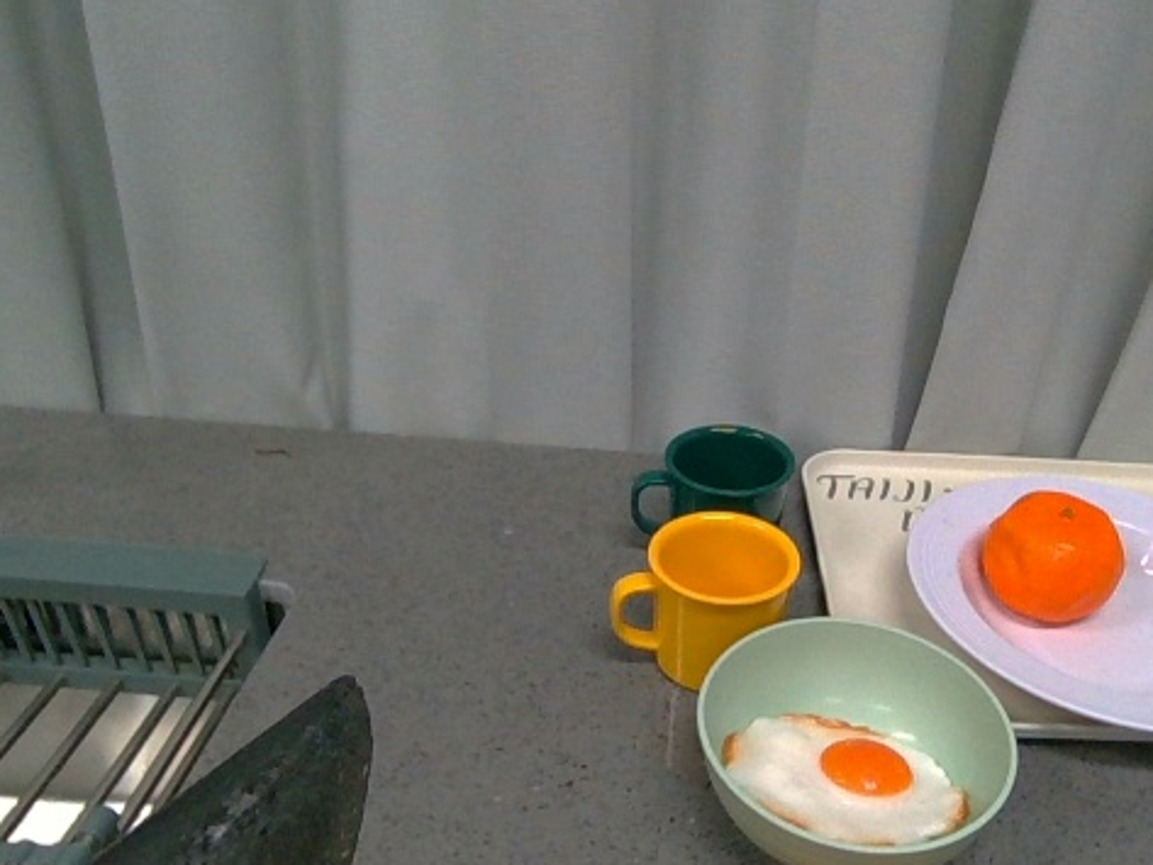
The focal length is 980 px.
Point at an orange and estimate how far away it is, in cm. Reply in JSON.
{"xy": [1051, 556], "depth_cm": 52.2}
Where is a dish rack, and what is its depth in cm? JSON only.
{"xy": [71, 668], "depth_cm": 57.2}
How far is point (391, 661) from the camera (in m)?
0.509
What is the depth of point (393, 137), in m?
0.585
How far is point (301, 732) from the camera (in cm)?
8.6
